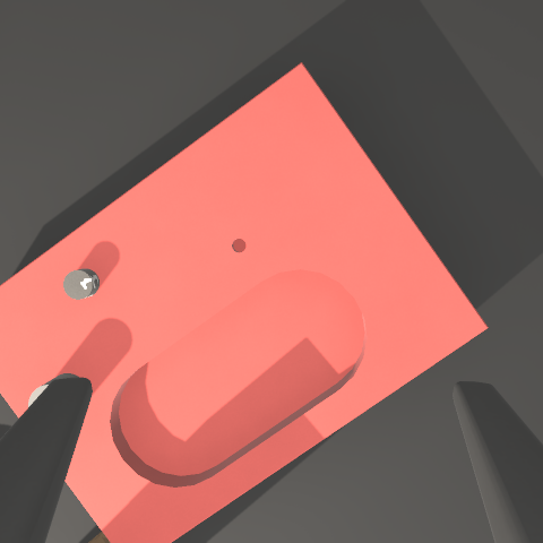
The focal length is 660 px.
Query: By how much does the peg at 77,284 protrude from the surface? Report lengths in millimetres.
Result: 9
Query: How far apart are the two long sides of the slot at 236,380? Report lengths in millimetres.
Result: 54
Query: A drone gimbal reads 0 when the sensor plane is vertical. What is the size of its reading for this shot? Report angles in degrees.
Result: 84
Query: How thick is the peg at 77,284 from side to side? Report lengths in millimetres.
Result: 12
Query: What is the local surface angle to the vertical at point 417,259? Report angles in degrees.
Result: 90
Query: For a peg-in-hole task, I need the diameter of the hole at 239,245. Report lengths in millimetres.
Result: 6
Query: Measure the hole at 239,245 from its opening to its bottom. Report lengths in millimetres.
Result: 4
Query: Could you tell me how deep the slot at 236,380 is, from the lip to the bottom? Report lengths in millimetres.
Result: 12
